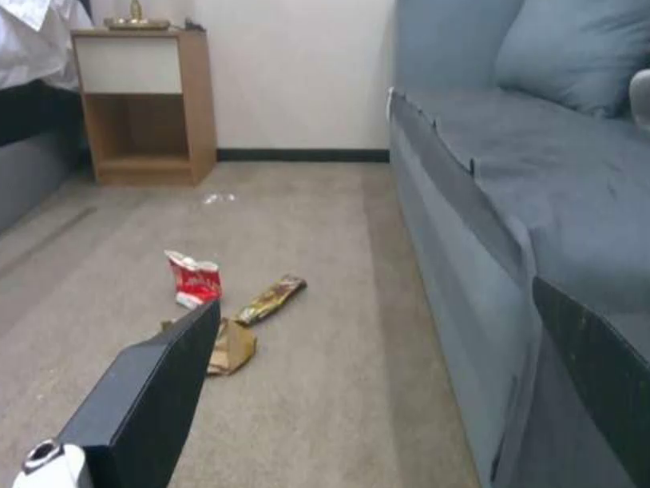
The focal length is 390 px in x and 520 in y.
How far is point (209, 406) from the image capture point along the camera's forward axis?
2.185ft

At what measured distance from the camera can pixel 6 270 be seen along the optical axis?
1.07 meters

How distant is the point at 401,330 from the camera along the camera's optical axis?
82.5 centimetres

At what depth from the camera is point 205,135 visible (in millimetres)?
1738

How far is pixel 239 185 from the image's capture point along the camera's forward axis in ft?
5.29

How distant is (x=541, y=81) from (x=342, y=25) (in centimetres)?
88.4

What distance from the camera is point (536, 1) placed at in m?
1.28

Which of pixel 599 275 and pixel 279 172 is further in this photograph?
pixel 279 172

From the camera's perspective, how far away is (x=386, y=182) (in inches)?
64.41

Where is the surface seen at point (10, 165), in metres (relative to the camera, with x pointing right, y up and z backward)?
(-1.003, 0.187, -1.305)

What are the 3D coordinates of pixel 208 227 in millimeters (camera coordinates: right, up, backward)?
(-371, 40, -1279)

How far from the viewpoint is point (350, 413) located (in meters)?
0.65

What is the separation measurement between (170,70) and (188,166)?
0.27 m

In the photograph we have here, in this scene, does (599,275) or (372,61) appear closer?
(599,275)

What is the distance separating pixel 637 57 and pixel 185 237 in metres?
1.27

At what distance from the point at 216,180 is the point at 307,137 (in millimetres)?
453

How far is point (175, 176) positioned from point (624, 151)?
1.48 meters

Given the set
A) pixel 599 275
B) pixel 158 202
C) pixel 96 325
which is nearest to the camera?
pixel 599 275

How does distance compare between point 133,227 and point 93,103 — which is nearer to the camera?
point 133,227

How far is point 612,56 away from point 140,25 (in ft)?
4.96

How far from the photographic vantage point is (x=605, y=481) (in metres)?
0.40

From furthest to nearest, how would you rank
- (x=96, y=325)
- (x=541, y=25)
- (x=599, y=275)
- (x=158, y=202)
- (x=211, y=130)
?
1. (x=211, y=130)
2. (x=158, y=202)
3. (x=541, y=25)
4. (x=96, y=325)
5. (x=599, y=275)

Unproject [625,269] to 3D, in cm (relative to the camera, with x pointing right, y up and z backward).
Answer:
(27.4, -1.7, -34.1)
